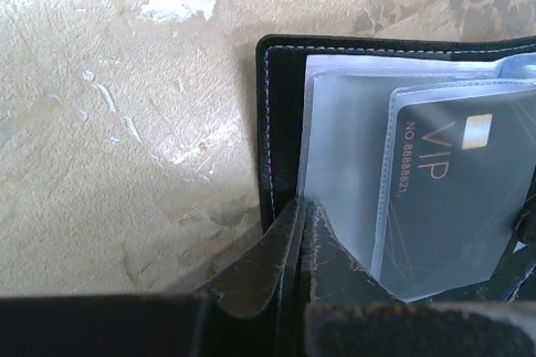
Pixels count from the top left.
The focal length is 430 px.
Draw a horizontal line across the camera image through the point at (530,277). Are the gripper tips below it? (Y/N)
N.
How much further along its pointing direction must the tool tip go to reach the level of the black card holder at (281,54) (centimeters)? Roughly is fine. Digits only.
2
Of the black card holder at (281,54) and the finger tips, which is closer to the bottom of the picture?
The finger tips.
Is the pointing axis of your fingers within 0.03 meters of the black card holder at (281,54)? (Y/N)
N.
